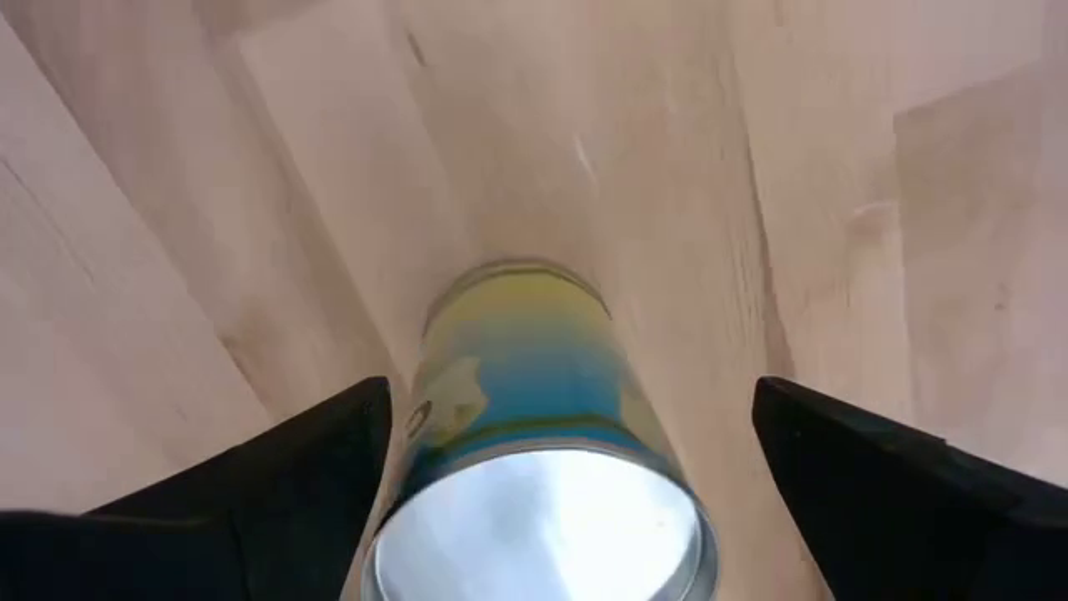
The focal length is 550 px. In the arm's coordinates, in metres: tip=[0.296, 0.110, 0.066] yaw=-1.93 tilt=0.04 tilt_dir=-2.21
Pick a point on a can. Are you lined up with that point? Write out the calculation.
Can: pixel (531, 451)
Going straight down, the gripper lands at: (583, 395)
Offset right in the image ≈ -0.011 m
Offset up in the image ≈ 0.001 m
Image right, in the arm's axes = (cos(yaw), sin(yaw)) = (cos(-1.93), sin(-1.93)) = (-0.352, -0.936)
Image up, in the arm's axes = (-sin(yaw), cos(yaw)) = (0.936, -0.352)
Move = offset right × image right + offset up × image up = -0.011 × (-0.352, -0.936) + 0.001 × (0.936, -0.352) = (0.005, 0.010) m
New position = tip + move = (0.296, 0.110) + (0.005, 0.010) = (0.301, 0.120) m
Distance to move = √(0.005² + 0.010²) = 0.011 m
Lined up (within 0.02 m)? 0.011 < 0.02, so yes
